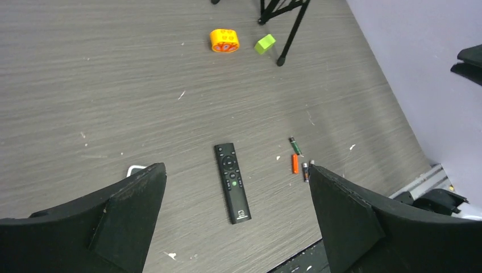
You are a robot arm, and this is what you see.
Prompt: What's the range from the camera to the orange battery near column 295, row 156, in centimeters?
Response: 54.8

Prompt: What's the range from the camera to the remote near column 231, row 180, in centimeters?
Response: 46.6

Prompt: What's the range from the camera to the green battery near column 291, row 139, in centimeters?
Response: 56.2

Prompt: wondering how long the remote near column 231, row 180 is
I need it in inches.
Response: 5.9

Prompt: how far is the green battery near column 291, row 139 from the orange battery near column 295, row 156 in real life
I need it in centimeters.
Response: 4.1

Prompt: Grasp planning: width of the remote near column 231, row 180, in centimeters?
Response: 3.8

